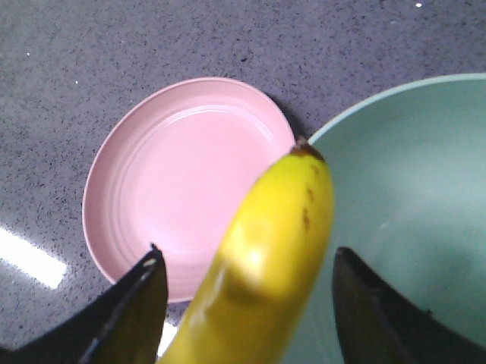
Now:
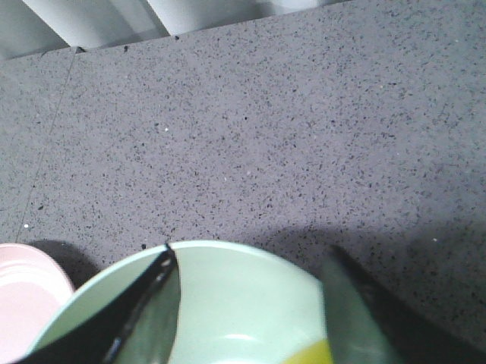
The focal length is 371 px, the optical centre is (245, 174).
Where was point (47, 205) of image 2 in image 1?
[251, 58]
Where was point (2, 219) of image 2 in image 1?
[203, 63]
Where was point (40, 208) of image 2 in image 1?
[243, 60]
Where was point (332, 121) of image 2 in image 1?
out of view
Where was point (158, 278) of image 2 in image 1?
on the gripper
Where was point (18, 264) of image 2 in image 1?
[226, 100]
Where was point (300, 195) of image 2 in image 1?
out of view
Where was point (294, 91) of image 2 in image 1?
out of view
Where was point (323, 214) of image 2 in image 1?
out of view
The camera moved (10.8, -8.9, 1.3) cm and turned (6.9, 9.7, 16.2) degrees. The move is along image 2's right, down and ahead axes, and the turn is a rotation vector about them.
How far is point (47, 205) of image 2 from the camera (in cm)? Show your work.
Same point in image 1: (251, 58)
Lens distortion: small
With the camera's turn undone = (251, 58) rotated by (-6.9, -9.7, -16.2) degrees = (163, 115)
Parallax in x = 163 - 47 = 116 px
Pixels from centre = 163 - 245 = -82 px
Depth = (focal length * move right - pixels from centre * move ahead) / parallax = (371 * 10.8 - (-82) * 1.3) / 116 = (4006.8 - (-106.6)) / 116 = 4113.4 / 116 = 35.5 cm
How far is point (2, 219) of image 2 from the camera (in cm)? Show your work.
Same point in image 1: (203, 63)
Lens distortion: small
With the camera's turn undone = (203, 63) rotated by (-6.9, -9.7, -16.2) degrees = (116, 131)
Parallax in x = 116 - 2 = 114 px
Pixels from centre = 116 - 245 = -129 px
Depth = (focal length * move right - pixels from centre * move ahead) / parallax = (371 * 10.8 - (-129) * 1.3) / 114 = (4006.8 - (-167.7)) / 114 = 4174.5 / 114 = 36.6 cm
